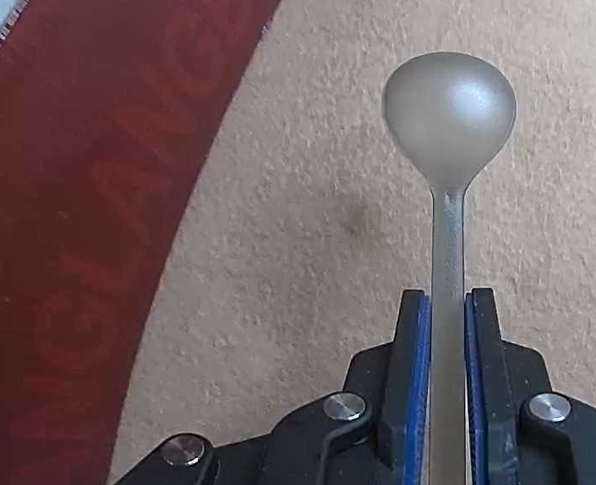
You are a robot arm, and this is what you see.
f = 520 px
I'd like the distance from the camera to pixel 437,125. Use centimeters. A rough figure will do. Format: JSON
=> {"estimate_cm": 13}
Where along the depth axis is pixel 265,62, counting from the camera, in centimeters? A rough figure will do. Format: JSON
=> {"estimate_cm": 21}
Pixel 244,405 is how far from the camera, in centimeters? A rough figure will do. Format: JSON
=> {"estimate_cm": 17}
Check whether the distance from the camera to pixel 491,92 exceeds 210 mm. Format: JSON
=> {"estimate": false}
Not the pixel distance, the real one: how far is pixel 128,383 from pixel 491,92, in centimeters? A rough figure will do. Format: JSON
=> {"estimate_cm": 17}
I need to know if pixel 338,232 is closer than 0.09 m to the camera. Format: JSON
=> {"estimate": false}
